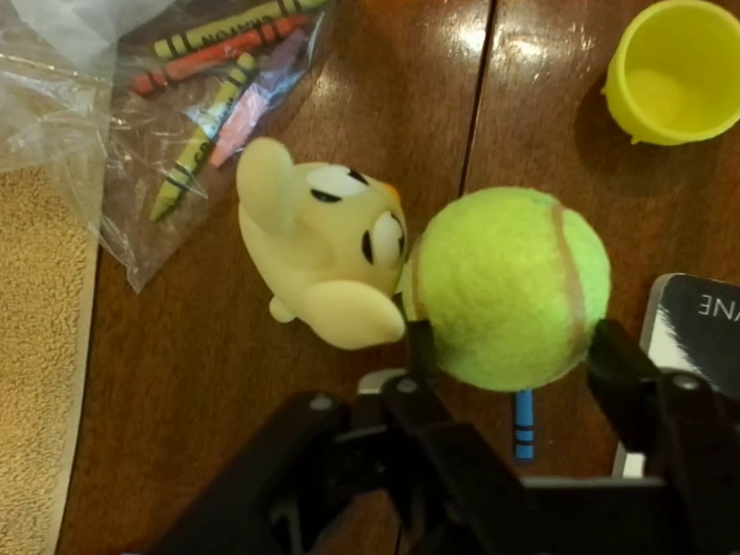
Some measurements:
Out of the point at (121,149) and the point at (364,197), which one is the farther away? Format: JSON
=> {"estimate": "point at (121,149)"}
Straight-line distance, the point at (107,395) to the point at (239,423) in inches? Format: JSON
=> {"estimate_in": 2.3}
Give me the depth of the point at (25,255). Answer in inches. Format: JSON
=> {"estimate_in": 10.1}
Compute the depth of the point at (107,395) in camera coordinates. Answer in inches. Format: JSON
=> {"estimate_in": 10.2}
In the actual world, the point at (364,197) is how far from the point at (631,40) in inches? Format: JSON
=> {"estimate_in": 5.5}
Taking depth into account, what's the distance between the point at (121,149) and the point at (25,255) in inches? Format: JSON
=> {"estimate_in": 2.5}
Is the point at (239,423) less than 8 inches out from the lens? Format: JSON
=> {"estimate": false}
